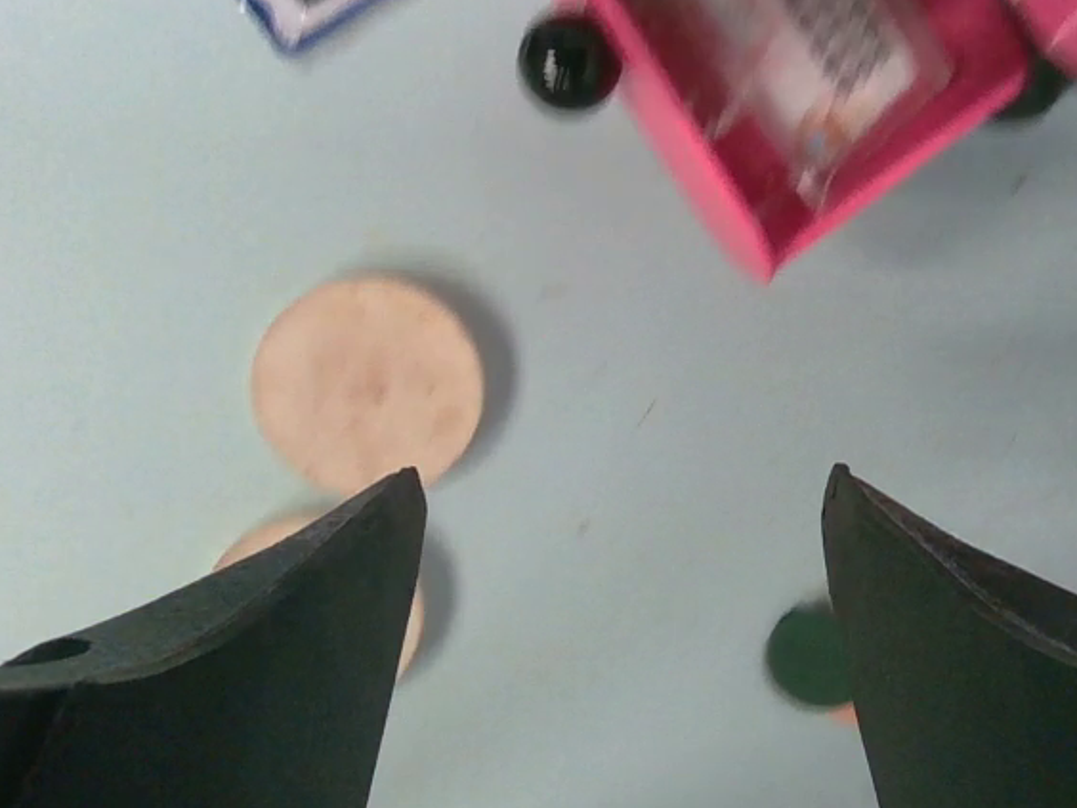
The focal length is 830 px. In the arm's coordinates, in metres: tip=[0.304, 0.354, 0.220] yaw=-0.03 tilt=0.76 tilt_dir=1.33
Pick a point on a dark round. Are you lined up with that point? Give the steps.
Dark round: pixel (570, 62)
Where the gripper would land if lowered straight down: (528, 360)
Offset right in the picture ≈ 0.005 m
Offset up in the picture ≈ 0.097 m
Picture right, in the arm's axes = (cos(yaw), sin(yaw)) = (cos(-0.03), sin(-0.03)) = (1.000, -0.030)
Picture up, in the arm's axes = (-sin(yaw), cos(yaw)) = (0.030, 1.000)
Move = offset right · picture right + offset up · picture up = 0.005 · (1.000, -0.030) + 0.097 · (0.030, 1.000) = (0.008, 0.097) m
Target = tip + move = (0.304, 0.354) + (0.008, 0.097) = (0.312, 0.451) m
Length of the move = √(0.008² + 0.097²) = 0.097 m
Lined up (within 0.02 m)? 0.097 ≥ 0.02, so no
